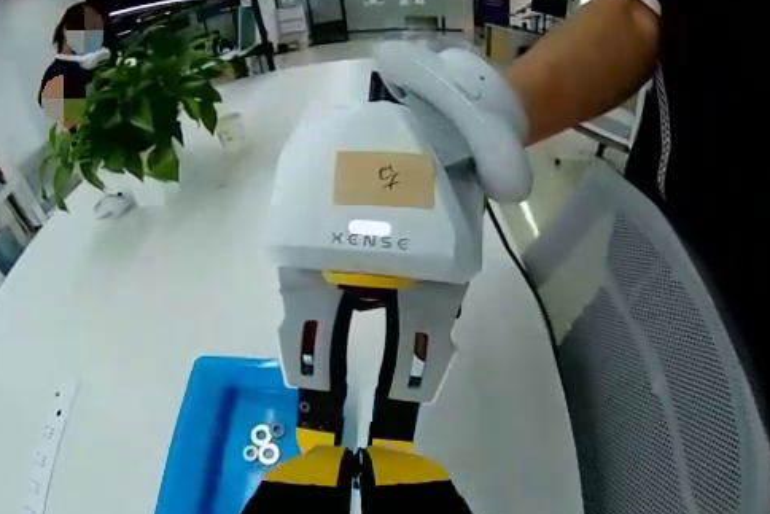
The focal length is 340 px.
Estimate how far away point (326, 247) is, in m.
0.08
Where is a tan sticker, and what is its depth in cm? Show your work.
Pixel: (384, 179)
Edges: (336, 177), (433, 181)
Span in the image = √((433 − 336)² + (181 − 177)²) = 97 px
True span ≈ 2.5 cm
Depth = focal length × true span ÷ span in the image = 340 × 2.5 ÷ 97 = 8.8 cm
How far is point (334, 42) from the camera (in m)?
4.80
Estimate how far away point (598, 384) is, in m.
0.28
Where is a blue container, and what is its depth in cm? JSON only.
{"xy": [236, 393], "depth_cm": 30.4}
